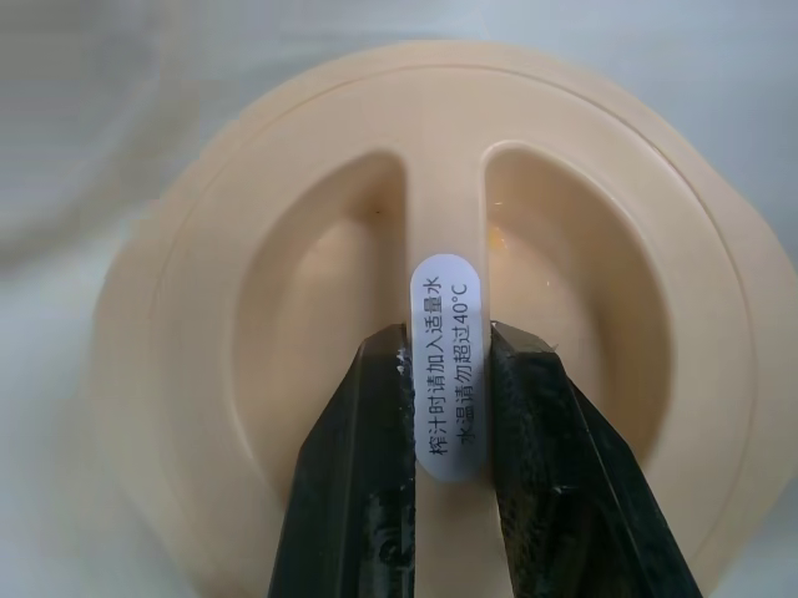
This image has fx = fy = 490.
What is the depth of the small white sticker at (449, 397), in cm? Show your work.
Real span ≈ 4.1 cm
Edge pixels: (445, 254), (452, 481)
Span in the image = sqrt((452 - 445)^2 + (481 - 254)^2) = 227 px
Depth = focal length * real span / span in the image = 490 * 4.1 / 227 = 8.9 cm
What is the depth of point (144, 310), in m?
0.10
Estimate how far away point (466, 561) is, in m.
0.08
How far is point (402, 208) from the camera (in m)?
0.10
